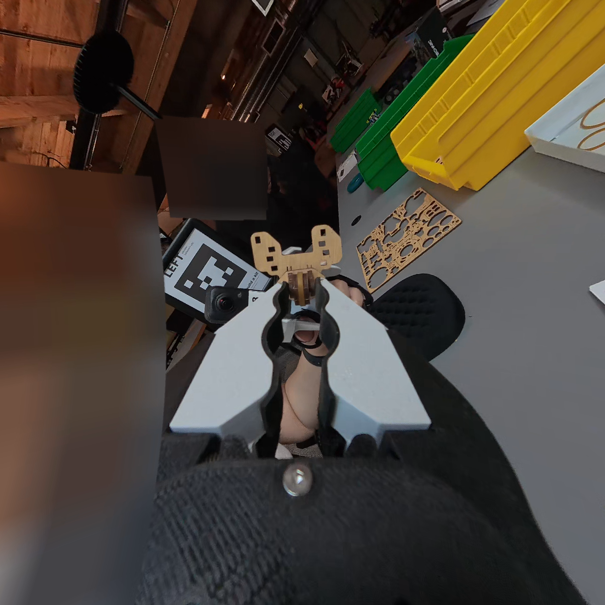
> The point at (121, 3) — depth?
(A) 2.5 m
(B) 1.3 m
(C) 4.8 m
(A) 2.5 m
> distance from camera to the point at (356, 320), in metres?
0.1 m
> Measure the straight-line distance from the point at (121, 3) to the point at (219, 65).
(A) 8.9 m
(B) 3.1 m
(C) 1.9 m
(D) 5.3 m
(C) 1.9 m
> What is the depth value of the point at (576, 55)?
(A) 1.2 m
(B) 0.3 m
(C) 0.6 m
(B) 0.3 m
